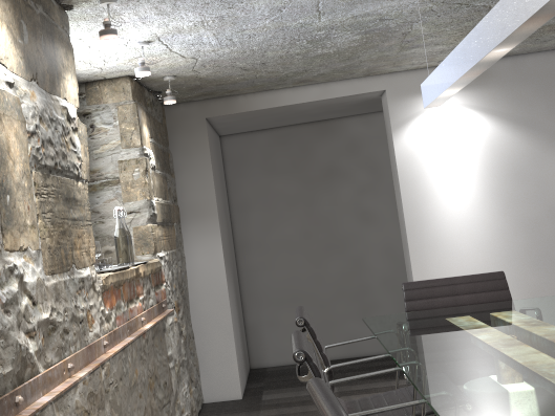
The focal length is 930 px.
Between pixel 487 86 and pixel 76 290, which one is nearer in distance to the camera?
pixel 76 290

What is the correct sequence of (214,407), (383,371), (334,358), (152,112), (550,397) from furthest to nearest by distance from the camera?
(334,358) → (214,407) → (152,112) → (383,371) → (550,397)

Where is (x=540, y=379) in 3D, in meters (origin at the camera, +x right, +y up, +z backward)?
(0.65, -0.43, -2.43)

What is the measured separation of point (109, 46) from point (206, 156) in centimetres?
226

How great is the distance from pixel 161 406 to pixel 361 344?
351cm

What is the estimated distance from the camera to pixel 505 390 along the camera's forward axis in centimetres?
234

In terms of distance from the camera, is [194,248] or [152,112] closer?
[152,112]

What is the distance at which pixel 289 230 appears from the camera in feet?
26.3

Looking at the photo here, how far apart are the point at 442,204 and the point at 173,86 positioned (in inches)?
82.0

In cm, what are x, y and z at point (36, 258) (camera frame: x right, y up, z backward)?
(-73, -15, -278)

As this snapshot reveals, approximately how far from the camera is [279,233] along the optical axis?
801 centimetres

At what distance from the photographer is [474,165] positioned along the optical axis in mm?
6635

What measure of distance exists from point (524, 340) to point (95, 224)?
2857 millimetres

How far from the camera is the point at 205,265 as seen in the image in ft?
21.8

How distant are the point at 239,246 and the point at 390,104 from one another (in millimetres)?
2060

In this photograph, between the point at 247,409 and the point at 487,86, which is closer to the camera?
the point at 247,409

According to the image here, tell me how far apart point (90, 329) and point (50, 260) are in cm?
48

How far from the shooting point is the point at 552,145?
663cm

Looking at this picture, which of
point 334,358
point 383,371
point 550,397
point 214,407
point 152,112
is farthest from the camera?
point 334,358

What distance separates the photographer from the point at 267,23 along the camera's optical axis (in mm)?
4467

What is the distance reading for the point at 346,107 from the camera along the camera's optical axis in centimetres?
736

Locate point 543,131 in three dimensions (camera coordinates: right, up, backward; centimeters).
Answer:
(184, 54, -664)

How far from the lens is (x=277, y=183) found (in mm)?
8013
